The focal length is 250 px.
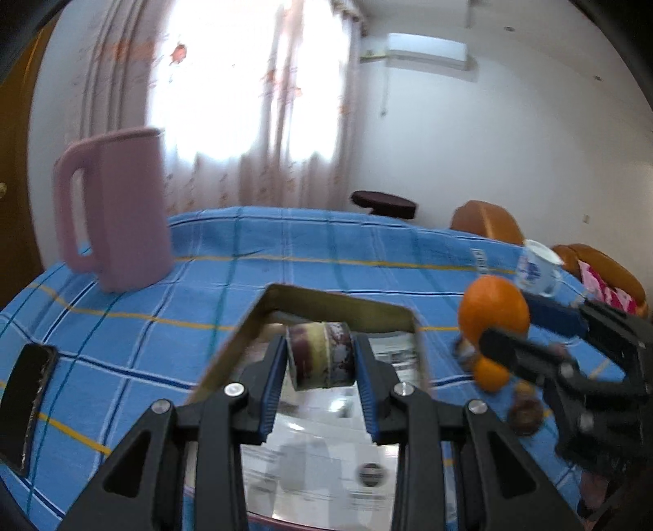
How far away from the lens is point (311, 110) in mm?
1596

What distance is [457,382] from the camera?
0.665ft

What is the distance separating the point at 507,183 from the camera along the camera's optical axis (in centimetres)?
183.5

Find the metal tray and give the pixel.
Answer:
(339, 304)

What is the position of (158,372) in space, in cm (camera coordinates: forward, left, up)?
(17.4, 14.0, -8.1)

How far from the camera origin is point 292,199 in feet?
5.63

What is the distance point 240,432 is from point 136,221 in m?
0.31

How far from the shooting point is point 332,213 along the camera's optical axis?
1.447ft

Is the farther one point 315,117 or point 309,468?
point 315,117

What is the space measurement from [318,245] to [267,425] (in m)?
0.35

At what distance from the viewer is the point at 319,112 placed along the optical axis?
1.72 m

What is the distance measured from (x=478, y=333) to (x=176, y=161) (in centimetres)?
108.9

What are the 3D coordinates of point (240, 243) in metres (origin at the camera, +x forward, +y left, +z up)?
(0.387, 0.128, 0.058)

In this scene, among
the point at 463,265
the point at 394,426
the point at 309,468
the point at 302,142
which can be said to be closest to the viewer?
the point at 394,426

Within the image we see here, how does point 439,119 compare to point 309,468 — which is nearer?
point 309,468

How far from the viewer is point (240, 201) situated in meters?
1.34

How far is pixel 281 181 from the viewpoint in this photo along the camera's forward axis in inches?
60.88

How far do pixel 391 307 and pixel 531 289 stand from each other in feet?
1.33
